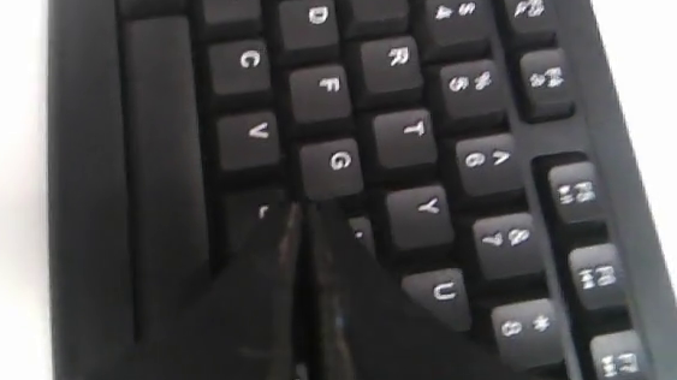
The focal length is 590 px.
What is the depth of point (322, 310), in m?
0.075
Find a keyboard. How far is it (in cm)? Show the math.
Position in the image: (351, 24)
Endpoints: (49, 133), (627, 133)
Size in the image = 627 − 49 = 578 px
Real size ≈ 14.6 cm
Depth = focal length × real size / size in the image = 590 × 14.6 / 578 = 14.9 cm
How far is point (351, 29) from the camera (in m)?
0.155
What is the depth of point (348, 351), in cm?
6.3
